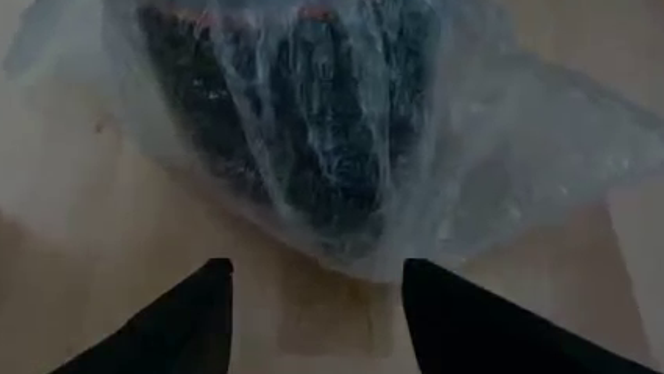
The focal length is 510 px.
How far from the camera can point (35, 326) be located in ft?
0.677

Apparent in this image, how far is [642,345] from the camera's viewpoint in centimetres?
18.5

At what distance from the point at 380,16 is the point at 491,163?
112 millimetres

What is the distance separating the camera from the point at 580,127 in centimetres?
22.9

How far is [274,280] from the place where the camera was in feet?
0.681

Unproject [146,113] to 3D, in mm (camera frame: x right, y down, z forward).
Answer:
(-99, -39, 260)

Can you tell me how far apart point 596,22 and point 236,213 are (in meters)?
0.193

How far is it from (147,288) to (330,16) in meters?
0.146

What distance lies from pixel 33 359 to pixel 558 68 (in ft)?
0.875

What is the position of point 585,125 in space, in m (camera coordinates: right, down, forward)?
(0.106, -0.026, 0.229)

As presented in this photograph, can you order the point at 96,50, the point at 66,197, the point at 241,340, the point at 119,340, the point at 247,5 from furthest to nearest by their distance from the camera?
the point at 96,50 → the point at 66,197 → the point at 241,340 → the point at 247,5 → the point at 119,340

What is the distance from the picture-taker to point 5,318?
8.24 inches

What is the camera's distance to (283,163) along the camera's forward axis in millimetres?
150

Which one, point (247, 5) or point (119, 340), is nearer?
point (119, 340)

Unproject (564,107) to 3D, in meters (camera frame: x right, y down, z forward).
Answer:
(0.100, -0.035, 0.234)

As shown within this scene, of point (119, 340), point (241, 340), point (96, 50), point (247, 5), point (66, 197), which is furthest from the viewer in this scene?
point (96, 50)

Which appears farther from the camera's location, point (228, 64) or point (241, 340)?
point (241, 340)

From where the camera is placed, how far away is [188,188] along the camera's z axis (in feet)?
0.769

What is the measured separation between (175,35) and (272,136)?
0.126 ft

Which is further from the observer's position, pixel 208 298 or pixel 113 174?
pixel 113 174

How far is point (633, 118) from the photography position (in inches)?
9.03

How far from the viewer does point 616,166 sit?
219 mm

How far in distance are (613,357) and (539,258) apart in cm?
14.0
